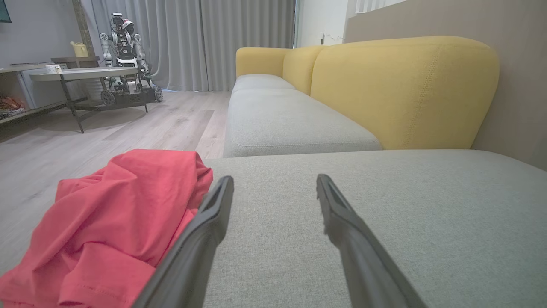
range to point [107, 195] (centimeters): 20
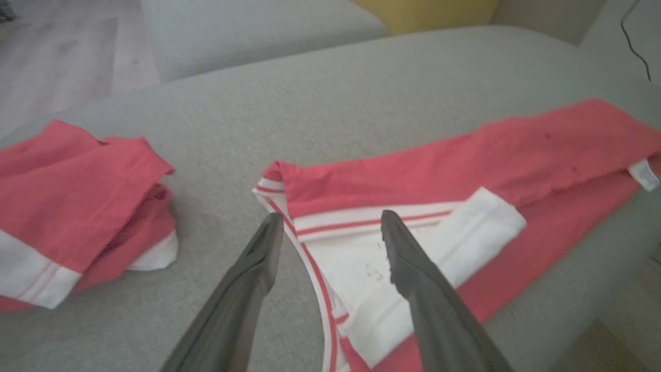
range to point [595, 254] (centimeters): 21
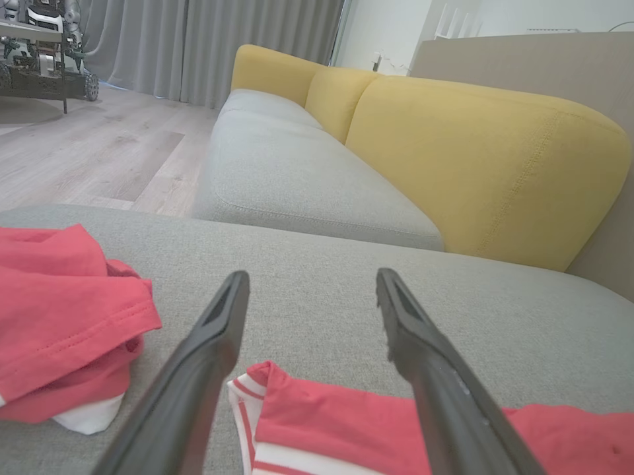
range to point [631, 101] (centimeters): 74
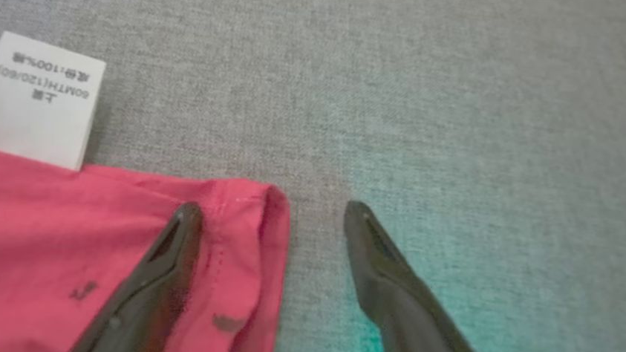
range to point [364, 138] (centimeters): 12
